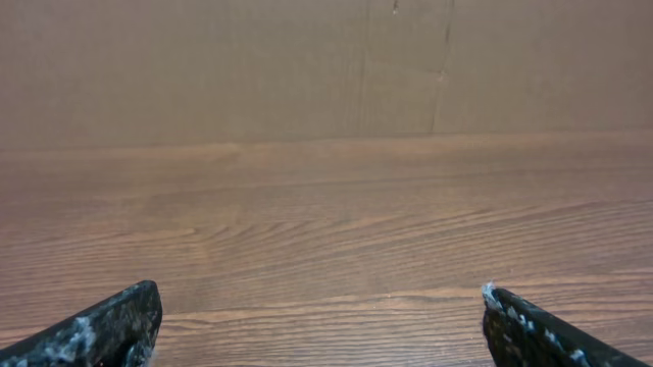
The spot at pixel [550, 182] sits 492 millimeters from the camera.
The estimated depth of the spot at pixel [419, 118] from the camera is 638 millimeters.
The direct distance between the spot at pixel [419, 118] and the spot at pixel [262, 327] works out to 495 millimeters.
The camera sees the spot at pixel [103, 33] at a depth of 503 millimeters.
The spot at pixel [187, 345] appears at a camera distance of 263 millimeters.
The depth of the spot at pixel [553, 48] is 603 millimeters.
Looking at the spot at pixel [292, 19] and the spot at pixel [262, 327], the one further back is the spot at pixel [292, 19].
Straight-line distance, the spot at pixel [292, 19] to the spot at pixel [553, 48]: 478 millimeters.
